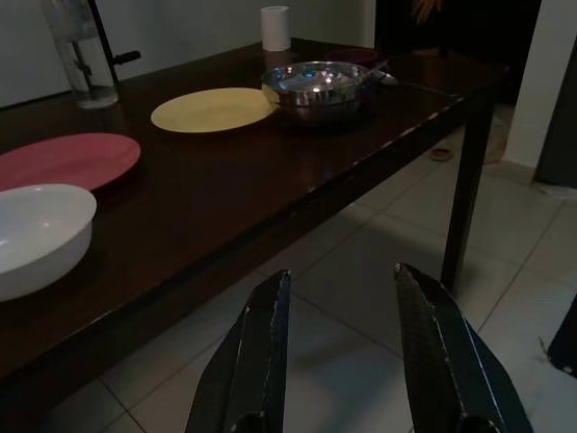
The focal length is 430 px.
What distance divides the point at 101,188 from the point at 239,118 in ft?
0.847

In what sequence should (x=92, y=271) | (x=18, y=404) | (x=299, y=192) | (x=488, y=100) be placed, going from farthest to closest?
(x=488, y=100) → (x=299, y=192) → (x=92, y=271) → (x=18, y=404)

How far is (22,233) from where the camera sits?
413 mm

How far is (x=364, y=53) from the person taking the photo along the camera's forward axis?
76.1 centimetres

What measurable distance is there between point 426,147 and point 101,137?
48.8 cm

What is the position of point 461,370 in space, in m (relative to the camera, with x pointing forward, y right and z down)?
(0.070, 0.030, 0.027)

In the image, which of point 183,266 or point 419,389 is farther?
point 183,266

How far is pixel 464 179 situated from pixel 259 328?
3.163 ft

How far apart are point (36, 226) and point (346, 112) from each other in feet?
1.324

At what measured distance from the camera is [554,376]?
97.7 cm

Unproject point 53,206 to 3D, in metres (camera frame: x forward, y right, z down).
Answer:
(0.422, -0.230, -0.010)

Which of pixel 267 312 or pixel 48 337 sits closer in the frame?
pixel 267 312

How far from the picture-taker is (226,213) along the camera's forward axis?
44.8cm

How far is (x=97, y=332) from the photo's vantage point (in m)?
0.333

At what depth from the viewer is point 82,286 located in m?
0.368

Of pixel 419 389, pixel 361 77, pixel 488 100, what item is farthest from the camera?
pixel 488 100

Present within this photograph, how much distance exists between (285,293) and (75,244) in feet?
1.031

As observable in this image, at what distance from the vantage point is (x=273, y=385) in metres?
0.074

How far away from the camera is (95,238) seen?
1.405 ft

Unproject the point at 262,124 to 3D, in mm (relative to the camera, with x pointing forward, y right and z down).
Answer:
(654, -38, -143)

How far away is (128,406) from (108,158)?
2.281 feet

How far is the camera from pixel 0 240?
1.327 feet

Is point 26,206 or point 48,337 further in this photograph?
point 26,206
